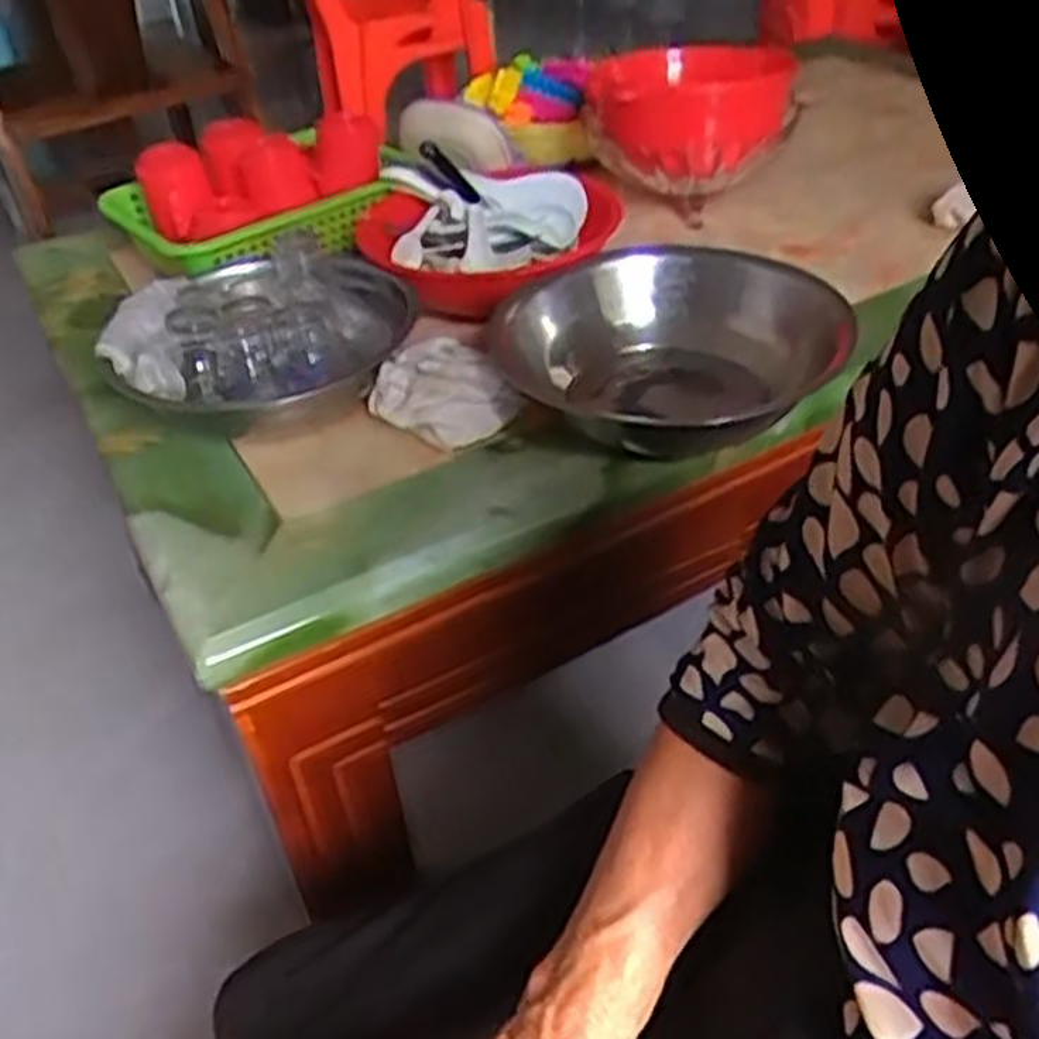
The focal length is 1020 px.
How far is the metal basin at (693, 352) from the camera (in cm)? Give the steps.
Edges: (487, 338), (857, 338)
Physical span ~ 30.4 cm
Span in pixels = 857 - 487 = 370 px
Distance = focal length * physical span / span in pixels = 1020 * 30.4 / 370 = 83.8 cm
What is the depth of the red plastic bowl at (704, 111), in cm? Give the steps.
Edges: (586, 117), (787, 117)
Physical span ~ 21.4 cm
Span in pixels = 787 - 586 = 201 px
Distance = focal length * physical span / span in pixels = 1020 * 21.4 / 201 = 108.6 cm
